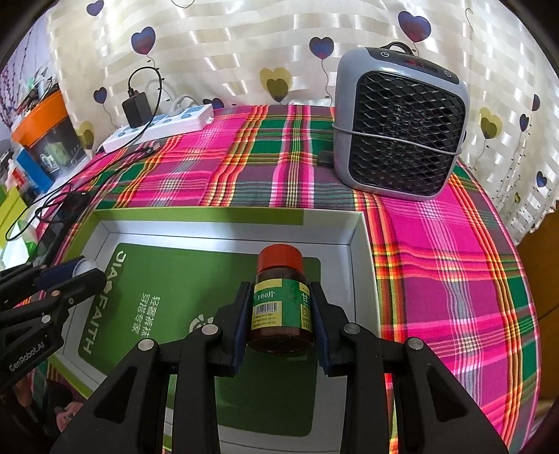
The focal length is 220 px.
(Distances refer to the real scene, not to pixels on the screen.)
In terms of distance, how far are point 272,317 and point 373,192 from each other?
149 millimetres

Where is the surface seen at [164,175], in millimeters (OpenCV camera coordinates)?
(-140, -72, 231)

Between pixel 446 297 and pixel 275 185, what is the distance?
0.176m

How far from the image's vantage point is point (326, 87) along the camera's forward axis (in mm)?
323

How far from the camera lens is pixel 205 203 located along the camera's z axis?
0.193m

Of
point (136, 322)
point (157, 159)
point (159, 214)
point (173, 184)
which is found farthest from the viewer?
point (157, 159)

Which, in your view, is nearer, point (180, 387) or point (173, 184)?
point (180, 387)

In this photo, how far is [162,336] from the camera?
116 mm

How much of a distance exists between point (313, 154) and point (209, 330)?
21.7 centimetres

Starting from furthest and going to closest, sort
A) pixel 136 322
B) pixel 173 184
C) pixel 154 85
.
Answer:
pixel 154 85, pixel 173 184, pixel 136 322

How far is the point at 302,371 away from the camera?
103 millimetres

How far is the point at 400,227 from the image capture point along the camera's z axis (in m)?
0.160

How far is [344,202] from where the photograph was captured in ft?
0.588

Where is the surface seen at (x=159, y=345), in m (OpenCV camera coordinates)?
(-0.048, 0.045, 0.068)

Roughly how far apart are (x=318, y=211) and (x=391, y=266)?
0.069 meters

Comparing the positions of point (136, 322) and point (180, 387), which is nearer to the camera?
point (180, 387)

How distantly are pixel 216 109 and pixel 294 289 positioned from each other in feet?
1.364

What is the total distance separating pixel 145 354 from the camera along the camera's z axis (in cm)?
5.8

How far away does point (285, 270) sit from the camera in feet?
0.350

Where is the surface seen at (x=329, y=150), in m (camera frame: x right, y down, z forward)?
(0.062, -0.100, 0.240)

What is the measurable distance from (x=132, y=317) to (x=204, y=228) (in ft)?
0.294

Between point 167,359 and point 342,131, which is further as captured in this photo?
point 342,131

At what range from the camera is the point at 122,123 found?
396 mm
